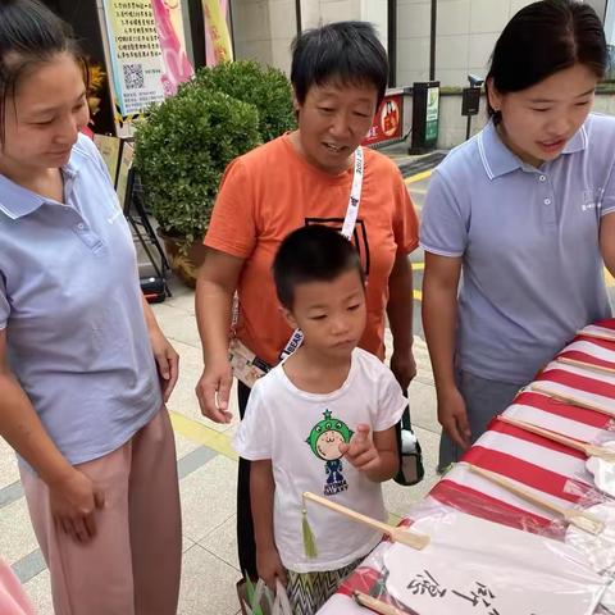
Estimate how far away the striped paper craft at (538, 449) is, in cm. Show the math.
Edges: (475, 442), (590, 479)
Actual size ≈ 23.1 cm
Size in the image = sqrt((590 - 475)^2 + (479 - 442)^2) = 121 px
Focal length ≈ 600 px
Depth = focal length * actual size / size in the image = 600 * 23.1 / 121 = 114.5 cm
